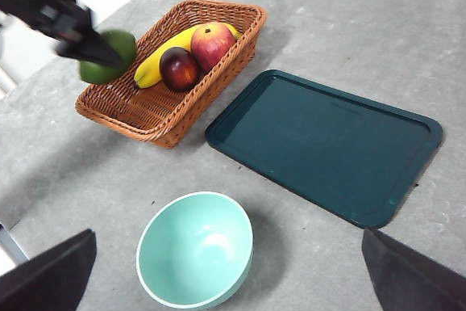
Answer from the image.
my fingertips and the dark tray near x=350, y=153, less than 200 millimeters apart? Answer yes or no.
No
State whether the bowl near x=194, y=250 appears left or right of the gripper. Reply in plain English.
My answer: left.
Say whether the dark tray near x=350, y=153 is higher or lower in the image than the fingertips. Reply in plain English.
The dark tray near x=350, y=153 is higher in the image.
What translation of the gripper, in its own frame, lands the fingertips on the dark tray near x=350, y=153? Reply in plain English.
Move the gripper 144 millimeters right, 85 millimeters down and 298 millimeters forward.
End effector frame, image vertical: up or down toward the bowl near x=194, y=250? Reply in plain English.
Direction: down.
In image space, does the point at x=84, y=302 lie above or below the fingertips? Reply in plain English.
The point at x=84, y=302 appears below the fingertips in the image.
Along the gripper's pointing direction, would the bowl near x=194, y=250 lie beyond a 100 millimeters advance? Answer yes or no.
Yes
